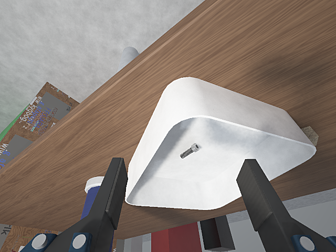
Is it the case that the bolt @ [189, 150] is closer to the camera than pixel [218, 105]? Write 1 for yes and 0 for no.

0

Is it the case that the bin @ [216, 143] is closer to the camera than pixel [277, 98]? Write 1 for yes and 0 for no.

0

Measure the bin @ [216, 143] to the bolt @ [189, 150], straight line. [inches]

2.1 inches

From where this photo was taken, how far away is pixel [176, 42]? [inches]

7.2 inches

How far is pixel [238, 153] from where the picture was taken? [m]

0.353 metres

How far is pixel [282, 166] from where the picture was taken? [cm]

28.2 centimetres

